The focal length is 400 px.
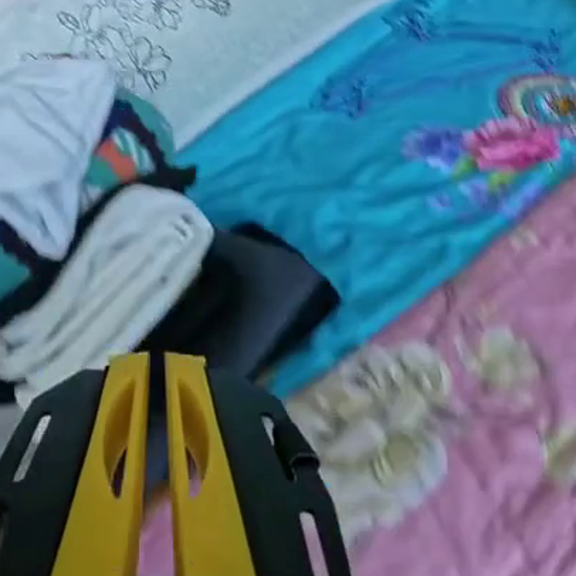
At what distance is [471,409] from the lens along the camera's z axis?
37.8 cm

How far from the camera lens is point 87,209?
1.489 ft

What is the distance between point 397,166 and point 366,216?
0.108 meters

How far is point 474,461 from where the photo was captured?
344 millimetres

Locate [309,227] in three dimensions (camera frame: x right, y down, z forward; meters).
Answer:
(0.033, -0.086, 0.585)

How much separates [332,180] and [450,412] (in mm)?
381

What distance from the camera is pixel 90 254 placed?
0.438 meters

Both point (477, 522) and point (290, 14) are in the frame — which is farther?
point (290, 14)

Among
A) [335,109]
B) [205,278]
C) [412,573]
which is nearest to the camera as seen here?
[412,573]

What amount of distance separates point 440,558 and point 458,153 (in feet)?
1.702

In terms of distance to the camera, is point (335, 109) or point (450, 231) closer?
point (450, 231)

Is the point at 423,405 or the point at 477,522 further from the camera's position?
the point at 423,405

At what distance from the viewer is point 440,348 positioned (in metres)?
0.427

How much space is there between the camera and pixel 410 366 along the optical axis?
422 mm

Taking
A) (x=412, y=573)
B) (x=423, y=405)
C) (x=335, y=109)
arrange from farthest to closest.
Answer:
(x=335, y=109) > (x=423, y=405) > (x=412, y=573)

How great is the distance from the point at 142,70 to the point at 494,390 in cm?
83.0

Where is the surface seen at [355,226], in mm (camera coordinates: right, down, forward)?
(95, -85, 565)

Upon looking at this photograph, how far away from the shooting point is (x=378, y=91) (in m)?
0.727

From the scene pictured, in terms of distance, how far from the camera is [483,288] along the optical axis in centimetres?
44.9

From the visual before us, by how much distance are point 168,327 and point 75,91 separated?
1.066 ft

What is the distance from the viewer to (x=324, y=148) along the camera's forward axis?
0.674 meters

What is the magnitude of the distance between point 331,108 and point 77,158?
1.598 ft

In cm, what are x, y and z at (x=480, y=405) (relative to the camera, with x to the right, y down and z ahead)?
(19.7, 10.5, 37.7)
